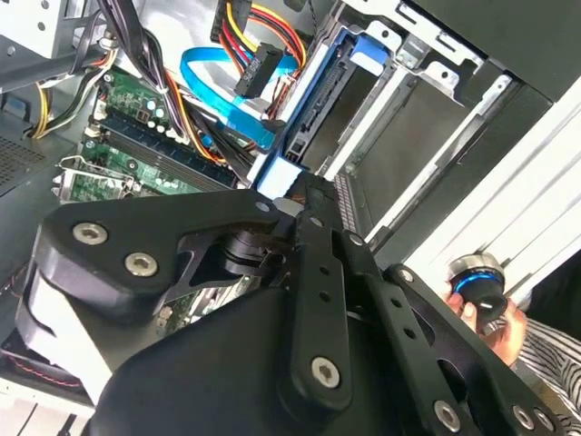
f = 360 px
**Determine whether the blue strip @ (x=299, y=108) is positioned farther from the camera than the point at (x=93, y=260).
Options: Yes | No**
Yes

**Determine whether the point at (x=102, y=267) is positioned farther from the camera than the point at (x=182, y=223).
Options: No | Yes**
No

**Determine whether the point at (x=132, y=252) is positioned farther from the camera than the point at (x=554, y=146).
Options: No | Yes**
No

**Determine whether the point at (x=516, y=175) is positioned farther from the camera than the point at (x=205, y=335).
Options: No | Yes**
Yes

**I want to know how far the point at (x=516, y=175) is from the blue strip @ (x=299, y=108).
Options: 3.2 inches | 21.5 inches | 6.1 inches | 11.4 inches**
11.4 inches

